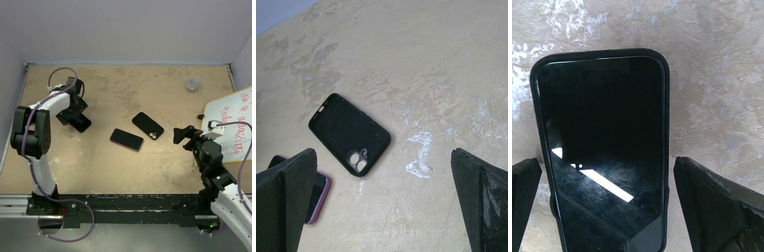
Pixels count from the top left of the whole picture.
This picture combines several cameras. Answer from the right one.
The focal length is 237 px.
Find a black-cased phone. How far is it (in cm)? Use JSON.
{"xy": [603, 126], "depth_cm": 13.9}
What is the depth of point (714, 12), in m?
0.13
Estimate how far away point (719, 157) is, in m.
0.16
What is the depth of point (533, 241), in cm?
17.8
